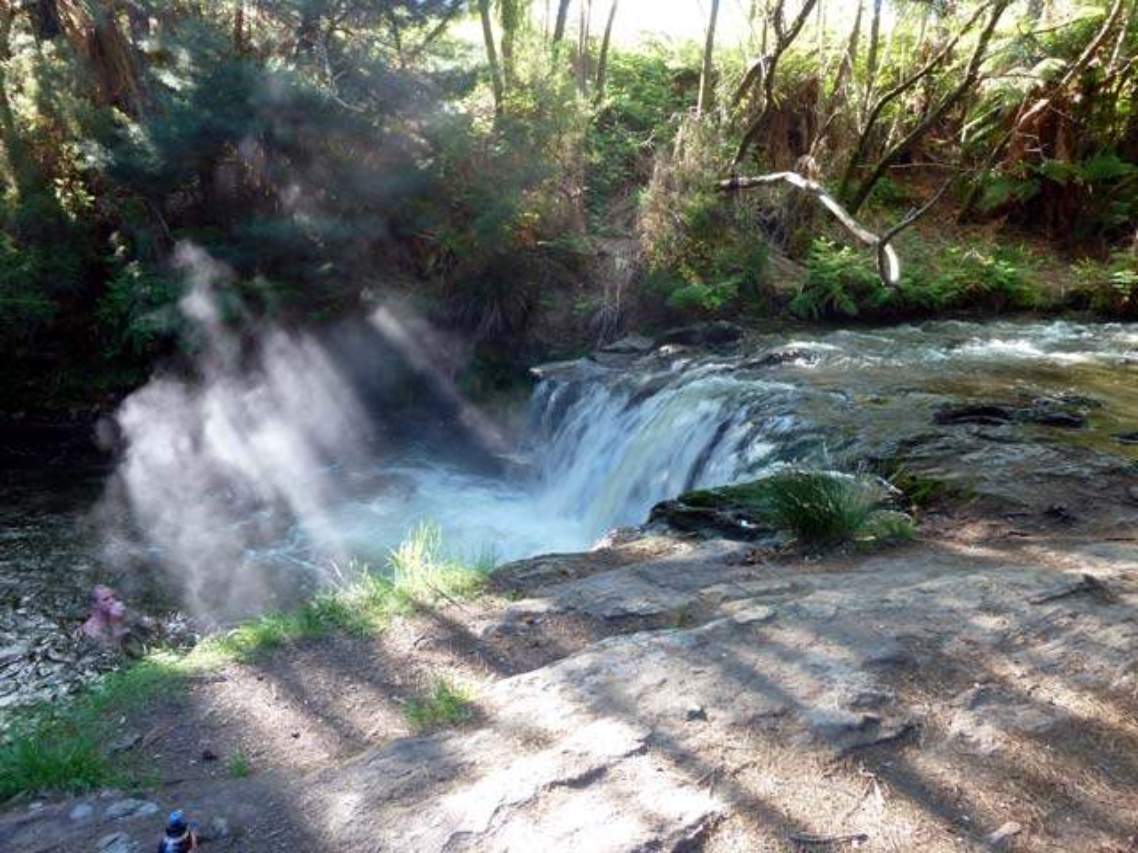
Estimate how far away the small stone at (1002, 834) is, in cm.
227.1
